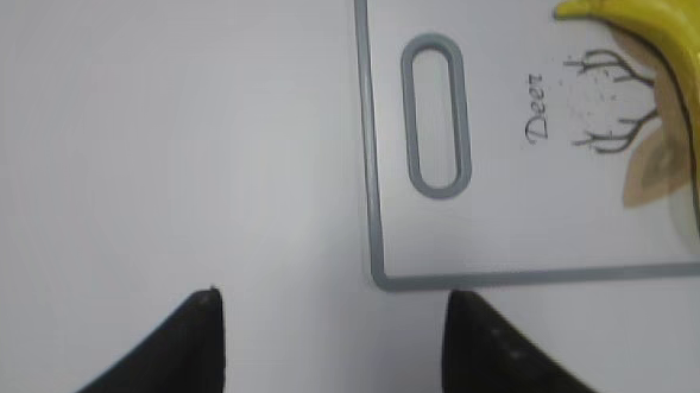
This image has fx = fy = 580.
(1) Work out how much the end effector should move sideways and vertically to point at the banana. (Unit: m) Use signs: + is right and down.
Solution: 0.19, -0.05
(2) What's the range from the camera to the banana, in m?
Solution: 0.35
